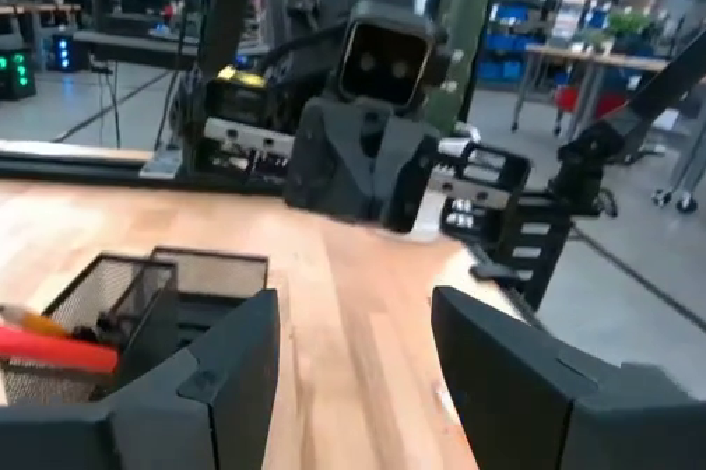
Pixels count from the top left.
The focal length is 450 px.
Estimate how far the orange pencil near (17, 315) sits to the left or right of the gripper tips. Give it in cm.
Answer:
left: 11.6 cm
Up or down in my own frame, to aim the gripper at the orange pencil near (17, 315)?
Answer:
down
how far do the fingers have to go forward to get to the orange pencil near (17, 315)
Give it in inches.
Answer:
1.7 in
